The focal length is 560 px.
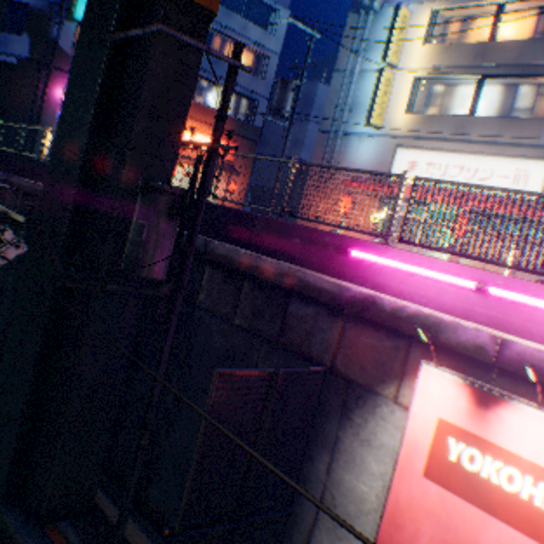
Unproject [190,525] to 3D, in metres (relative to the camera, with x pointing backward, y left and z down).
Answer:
(-8.06, 1.20, 3.52)

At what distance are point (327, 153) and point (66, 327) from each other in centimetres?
1857

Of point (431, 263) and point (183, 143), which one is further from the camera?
point (183, 143)

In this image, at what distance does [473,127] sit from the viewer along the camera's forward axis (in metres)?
22.6

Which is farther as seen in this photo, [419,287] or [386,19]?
[386,19]

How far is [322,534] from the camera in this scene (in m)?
9.43

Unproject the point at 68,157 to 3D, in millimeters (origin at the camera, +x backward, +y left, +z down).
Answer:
(-10967, 4261, -2406)

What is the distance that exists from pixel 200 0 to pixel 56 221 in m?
5.35

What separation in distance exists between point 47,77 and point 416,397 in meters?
24.8

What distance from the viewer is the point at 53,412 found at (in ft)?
36.2

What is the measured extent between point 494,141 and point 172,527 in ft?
62.7

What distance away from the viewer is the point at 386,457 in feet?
28.9

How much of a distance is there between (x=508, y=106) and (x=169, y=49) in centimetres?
1686

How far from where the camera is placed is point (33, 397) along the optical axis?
36.7 feet

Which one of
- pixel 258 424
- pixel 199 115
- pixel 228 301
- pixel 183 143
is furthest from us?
pixel 199 115

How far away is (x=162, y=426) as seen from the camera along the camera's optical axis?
12308 mm

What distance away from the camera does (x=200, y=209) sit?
10.0 metres

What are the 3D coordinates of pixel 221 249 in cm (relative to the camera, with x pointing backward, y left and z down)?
(-1130, 108, -50)

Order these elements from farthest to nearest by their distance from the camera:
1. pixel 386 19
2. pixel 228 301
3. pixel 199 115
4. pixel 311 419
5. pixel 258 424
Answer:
1. pixel 199 115
2. pixel 386 19
3. pixel 228 301
4. pixel 311 419
5. pixel 258 424

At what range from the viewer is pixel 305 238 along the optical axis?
10587mm

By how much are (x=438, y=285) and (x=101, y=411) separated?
716 cm

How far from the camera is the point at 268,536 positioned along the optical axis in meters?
10.1

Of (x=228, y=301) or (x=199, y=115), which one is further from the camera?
(x=199, y=115)
